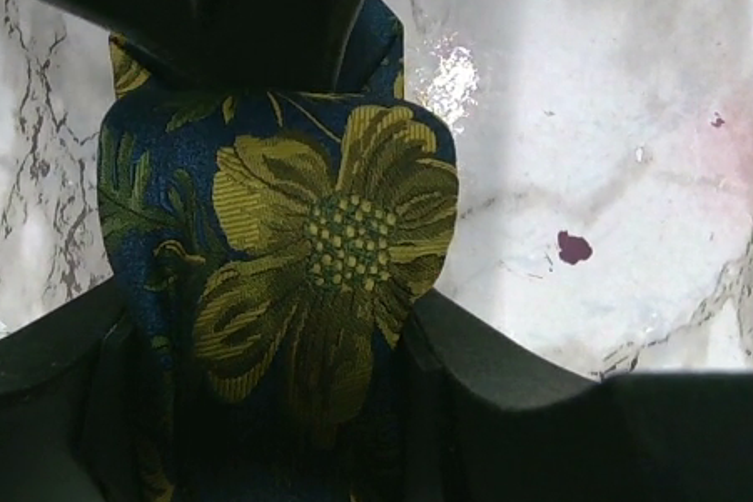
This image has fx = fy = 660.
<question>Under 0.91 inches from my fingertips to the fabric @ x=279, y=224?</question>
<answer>No.</answer>
